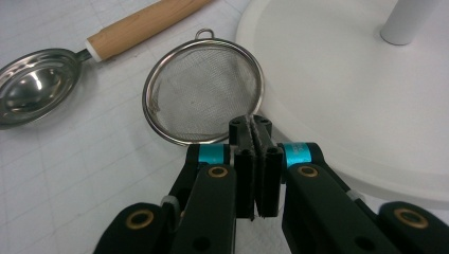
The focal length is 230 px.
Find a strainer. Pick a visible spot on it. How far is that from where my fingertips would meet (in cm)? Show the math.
Where the fingertips would meet: pixel (242, 139), depth: about 11.2 cm
Strainer: pixel (203, 89), depth: about 15.7 cm
Forward = object depth - fingertip depth = 15.7 - 11.2 = 4.5 cm
Right of the fingertips: about -2.3 cm
Down from the fingertips: about -3.2 cm
Straight-line distance = sqrt(forward^2 + right^2 + down^2) = sqrt(4.5^2 + (-2.3)^2 + (-3.2)^2) = 6.0 cm
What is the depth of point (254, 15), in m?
0.172
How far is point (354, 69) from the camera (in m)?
0.137
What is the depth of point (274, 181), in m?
0.078
